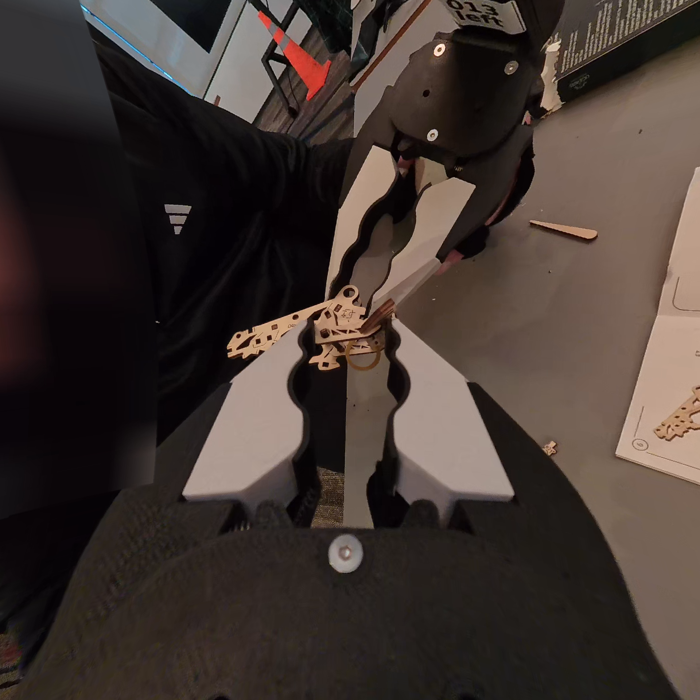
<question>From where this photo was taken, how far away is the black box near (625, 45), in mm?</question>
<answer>214 millimeters</answer>
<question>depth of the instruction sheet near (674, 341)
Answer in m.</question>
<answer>0.167 meters</answer>
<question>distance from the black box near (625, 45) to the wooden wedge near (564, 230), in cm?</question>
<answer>13.6 centimeters</answer>
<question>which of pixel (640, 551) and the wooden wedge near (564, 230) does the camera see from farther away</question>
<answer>the wooden wedge near (564, 230)</answer>
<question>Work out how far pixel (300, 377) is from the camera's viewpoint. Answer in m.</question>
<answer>0.101 meters</answer>
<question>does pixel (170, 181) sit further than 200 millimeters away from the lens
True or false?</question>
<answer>true</answer>
